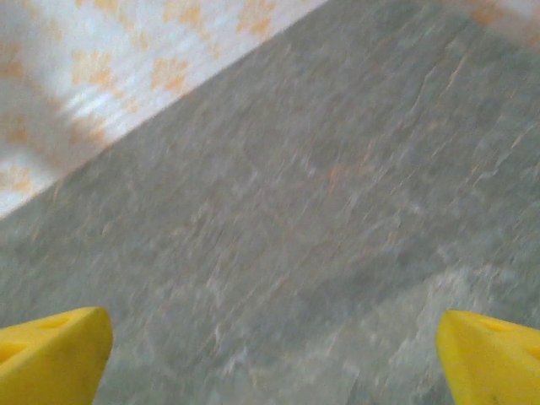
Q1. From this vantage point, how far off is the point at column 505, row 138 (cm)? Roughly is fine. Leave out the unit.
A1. 26

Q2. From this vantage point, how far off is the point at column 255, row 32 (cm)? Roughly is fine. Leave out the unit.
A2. 45

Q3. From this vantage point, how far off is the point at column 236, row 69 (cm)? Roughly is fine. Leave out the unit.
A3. 46

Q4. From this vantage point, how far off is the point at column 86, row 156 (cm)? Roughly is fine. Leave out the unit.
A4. 50

